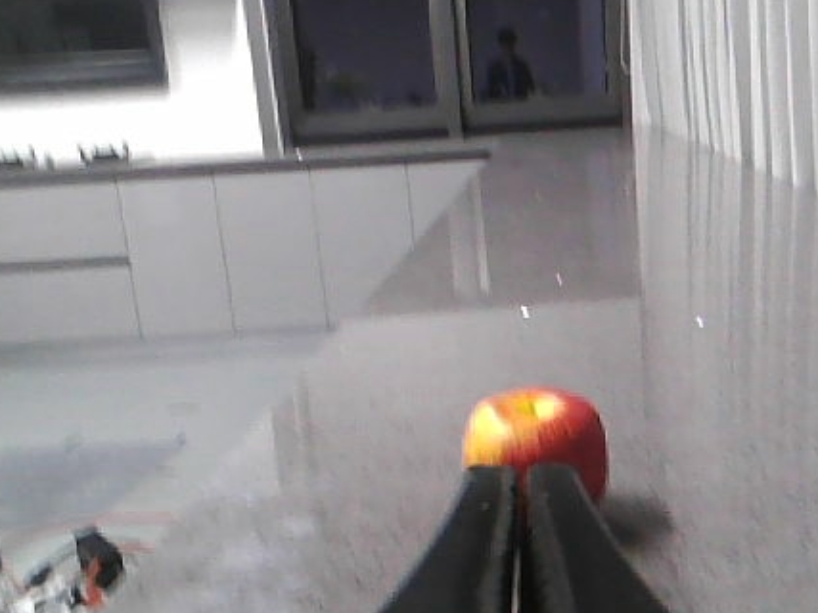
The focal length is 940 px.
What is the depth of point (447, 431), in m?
0.621
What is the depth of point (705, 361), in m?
0.727
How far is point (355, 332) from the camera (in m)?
0.910
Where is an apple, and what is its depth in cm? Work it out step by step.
Position in the image: (539, 433)
Edge pixels: (468, 419), (608, 451)
Size in the image = sqrt((608 - 468)**2 + (451 - 419)**2) = 144 px
Physical size ~ 7.0 cm
Depth = focal length * physical size / size in the image = 940 * 7.0 / 144 = 45.7 cm
